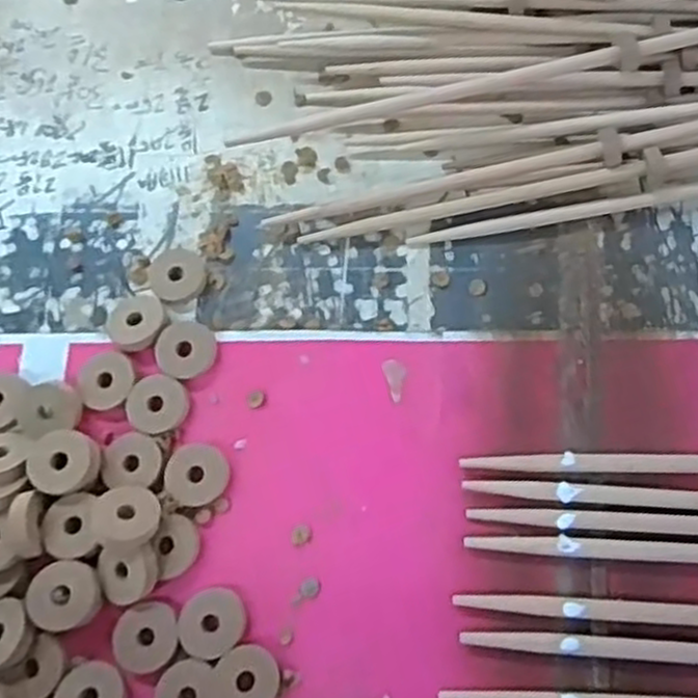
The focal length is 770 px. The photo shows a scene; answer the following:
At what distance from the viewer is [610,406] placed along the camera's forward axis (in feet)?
1.524

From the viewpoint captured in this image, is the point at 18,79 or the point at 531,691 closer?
the point at 531,691

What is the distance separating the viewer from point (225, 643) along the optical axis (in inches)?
18.32

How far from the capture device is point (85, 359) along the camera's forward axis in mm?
515

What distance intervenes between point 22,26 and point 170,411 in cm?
31.3

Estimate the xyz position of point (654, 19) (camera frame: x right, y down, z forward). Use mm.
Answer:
(205, -221, 470)

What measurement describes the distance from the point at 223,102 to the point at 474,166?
184 millimetres

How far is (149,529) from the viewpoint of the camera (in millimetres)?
471

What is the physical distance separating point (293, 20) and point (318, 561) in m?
0.372

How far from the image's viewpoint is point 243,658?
0.462m

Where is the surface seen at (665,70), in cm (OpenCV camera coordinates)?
(21.3, -18.8, 47.5)

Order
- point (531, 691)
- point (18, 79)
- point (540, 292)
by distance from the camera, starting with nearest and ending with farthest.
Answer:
point (531, 691), point (540, 292), point (18, 79)

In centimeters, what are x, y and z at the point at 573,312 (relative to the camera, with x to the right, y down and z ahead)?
(14.5, -2.4, 48.1)

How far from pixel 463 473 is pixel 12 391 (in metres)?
0.279

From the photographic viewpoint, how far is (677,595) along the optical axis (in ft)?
1.440

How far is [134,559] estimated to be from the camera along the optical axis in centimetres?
46.6

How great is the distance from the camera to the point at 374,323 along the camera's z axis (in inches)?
19.71

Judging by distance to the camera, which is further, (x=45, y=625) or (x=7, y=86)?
(x=7, y=86)

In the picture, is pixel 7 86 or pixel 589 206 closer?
pixel 589 206

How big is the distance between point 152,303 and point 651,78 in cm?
36.0

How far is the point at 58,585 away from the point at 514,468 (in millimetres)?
258

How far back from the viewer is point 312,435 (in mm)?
487

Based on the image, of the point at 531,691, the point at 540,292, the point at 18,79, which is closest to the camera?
the point at 531,691
